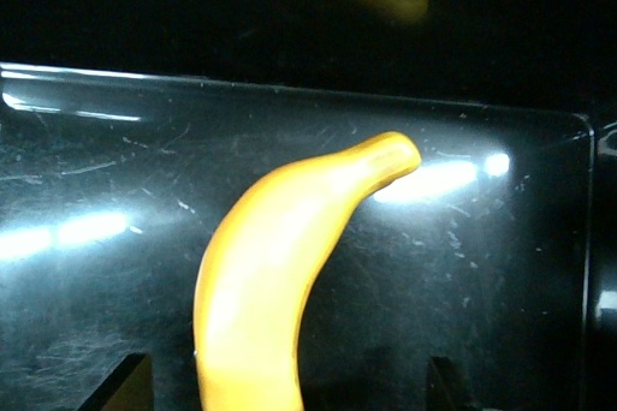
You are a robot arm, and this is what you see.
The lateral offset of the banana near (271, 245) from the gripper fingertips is 0.5 cm to the left.
